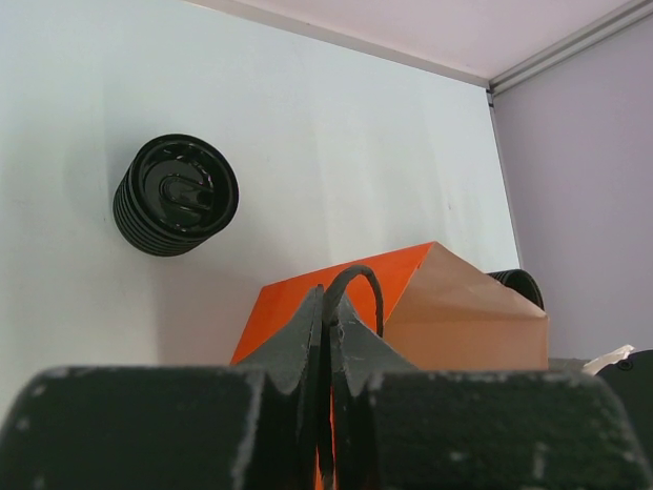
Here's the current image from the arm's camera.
**Question:** What's the camera's distance to the spot at [244, 37]?
**Answer:** 50.2 centimetres

**Question:** How far does the camera sit from the spot at [587, 452]?
**Answer:** 3.0 centimetres

**Question:** Depth-wise, the spot at [552, 392] or the spot at [299, 117]: which comes first?
**Answer:** the spot at [552, 392]

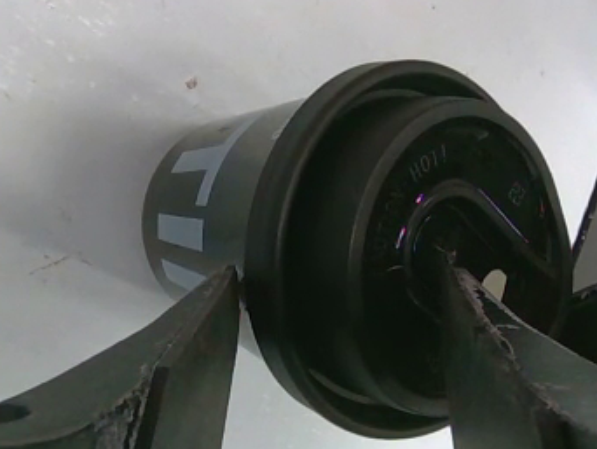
**Question:** What's the camera's distance to the spot at [184, 60]?
**Answer:** 22.1 centimetres

**Question:** How far does the camera sit from the spot at [290, 423]?
**Answer:** 26.3 centimetres

**Question:** Depth-wise, the spot at [192, 329] or the spot at [156, 72]: which comes first?
**Answer:** the spot at [192, 329]

